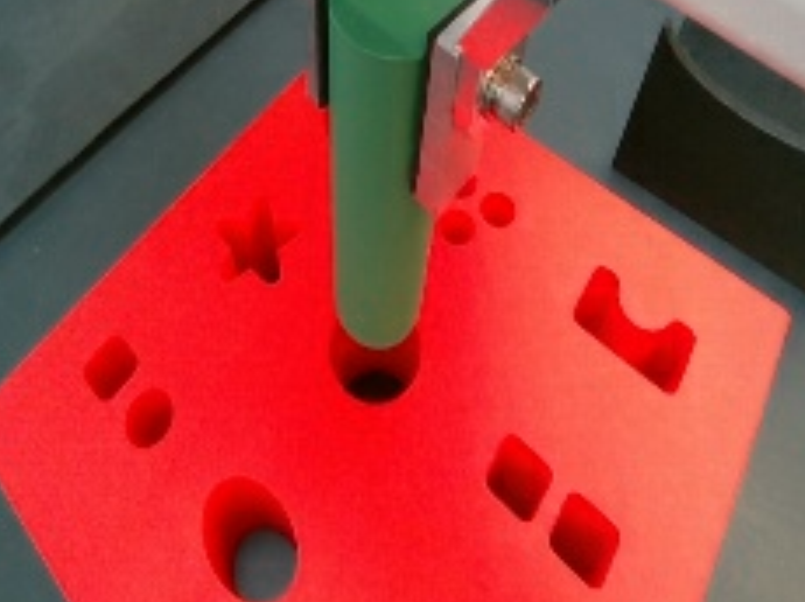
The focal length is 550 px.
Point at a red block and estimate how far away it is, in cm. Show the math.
Pixel: (544, 477)
Endpoints: (43, 341), (732, 500)
Size in the image = sqrt((732 - 43)^2 + (500 - 341)^2) = 707 px
Real size: about 25.8 cm
Depth = focal length * real size / size in the image = 550 * 25.8 / 707 = 20.1 cm
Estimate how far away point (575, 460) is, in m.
0.190
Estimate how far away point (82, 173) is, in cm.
33.1
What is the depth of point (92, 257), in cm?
30.2
